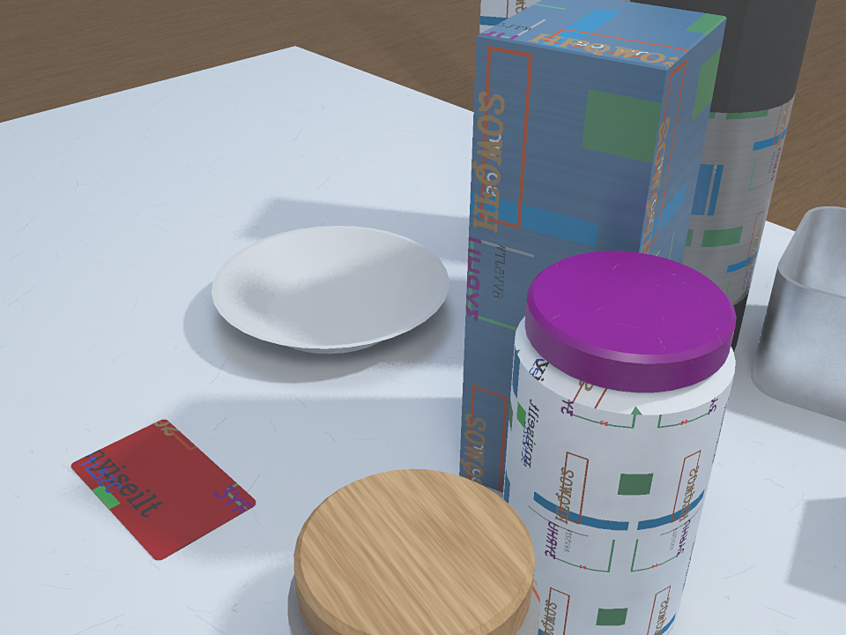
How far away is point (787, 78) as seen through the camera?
0.457m

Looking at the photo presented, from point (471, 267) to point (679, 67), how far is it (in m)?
0.118

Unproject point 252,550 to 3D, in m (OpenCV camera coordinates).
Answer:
(-0.077, 0.105, 0.425)

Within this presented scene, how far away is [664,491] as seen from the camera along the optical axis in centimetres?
32.2

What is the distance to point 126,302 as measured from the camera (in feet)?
1.958

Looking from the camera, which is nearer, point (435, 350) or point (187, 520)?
point (187, 520)

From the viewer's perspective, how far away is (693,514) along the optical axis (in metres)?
0.342

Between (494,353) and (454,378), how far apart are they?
12.0 centimetres

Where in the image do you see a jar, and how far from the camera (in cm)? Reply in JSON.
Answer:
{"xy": [616, 435], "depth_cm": 30.7}

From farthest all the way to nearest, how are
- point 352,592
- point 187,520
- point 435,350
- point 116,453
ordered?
point 435,350
point 116,453
point 187,520
point 352,592

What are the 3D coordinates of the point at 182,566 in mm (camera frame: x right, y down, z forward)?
(-106, 110, 417)

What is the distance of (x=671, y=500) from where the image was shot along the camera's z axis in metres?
0.327

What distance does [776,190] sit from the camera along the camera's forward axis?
2.473 m

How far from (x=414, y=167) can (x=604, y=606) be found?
0.486m

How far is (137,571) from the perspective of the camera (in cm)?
41.4

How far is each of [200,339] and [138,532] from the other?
0.157 meters

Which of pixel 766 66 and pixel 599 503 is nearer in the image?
pixel 599 503

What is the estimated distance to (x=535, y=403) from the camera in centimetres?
32.2

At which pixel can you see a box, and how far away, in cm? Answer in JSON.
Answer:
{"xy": [573, 168], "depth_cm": 35.3}
